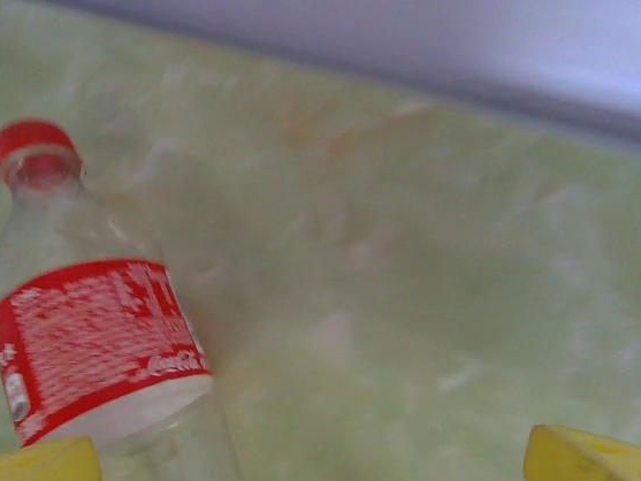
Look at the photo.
Input: The bottle at (x=92, y=334) is the target. How far do I shift sideways and vertically to align (centimetres)? No need to be exact. Count right and up as positive.
Output: [-6, 0]
Input: Along the line the hand is pointing, how far ahead of the fingertips does the bottle at (x=92, y=334) lie (centimetres)? No need to be exact.
Output: 5
